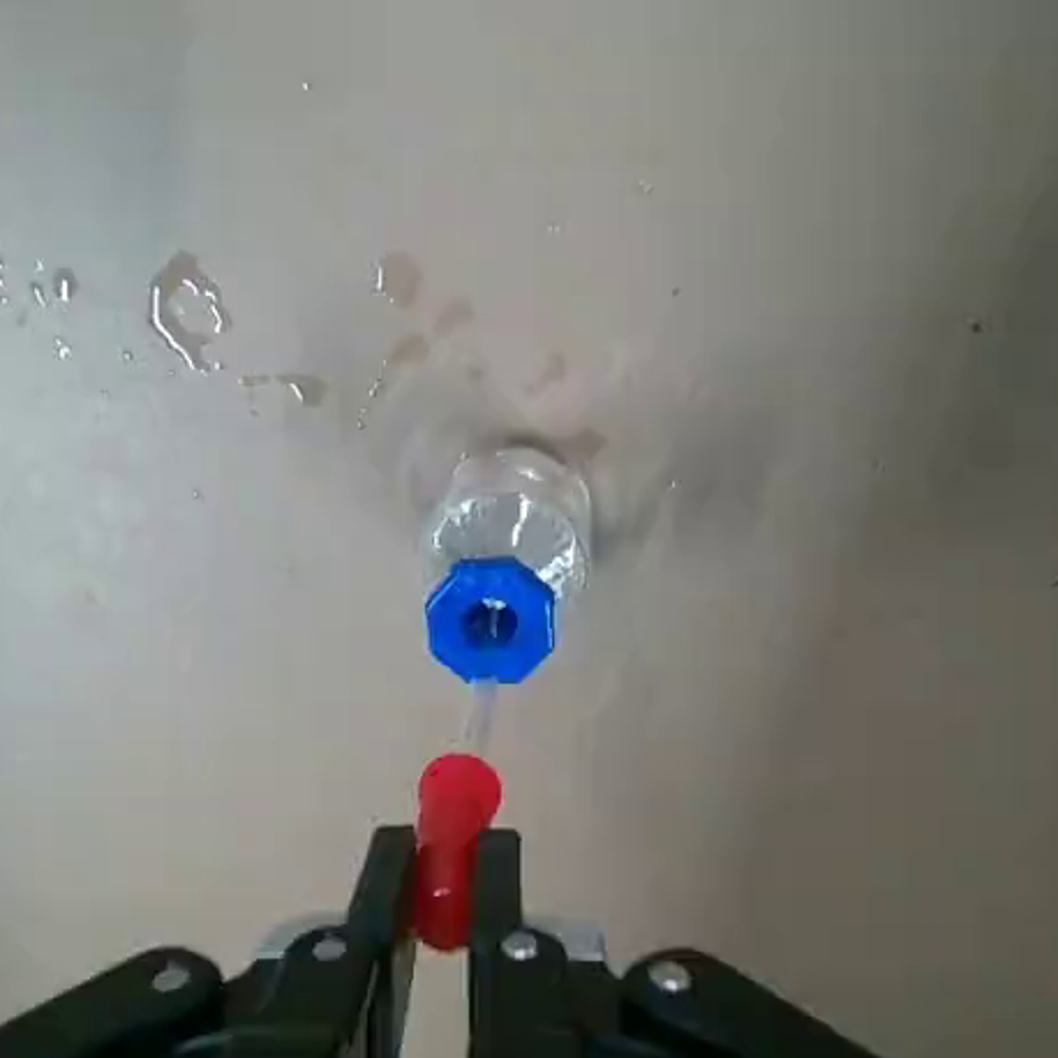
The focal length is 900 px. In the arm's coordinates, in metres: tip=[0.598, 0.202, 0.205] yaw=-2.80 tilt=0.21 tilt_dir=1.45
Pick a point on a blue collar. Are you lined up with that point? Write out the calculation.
Blue collar: pixel (488, 620)
Spot straight below the gripper: (501, 657)
Gap right in the image: about -0.005 m
Gap up in the image: about 0.008 m
Image right, in the arm's axes = (cos(yaw), sin(yaw)) = (cos(-2.80), sin(-2.80)) = (-0.942, -0.335)
Image up, in the arm's axes = (-sin(yaw), cos(yaw)) = (0.335, -0.942)
Move = gap right * image right + gap up * image up = -0.005 * (-0.942, -0.335) + 0.008 * (0.335, -0.942) = (0.007, -0.006) m
New position = tip + move = (0.598, 0.202) + (0.007, -0.006) = (0.605, 0.196) m
Distance to move = sqrt(0.007^2 + (-0.006)^2) = 0.009 m
Lined up (within 0.02 m)? 0.009 < 0.02, so yes
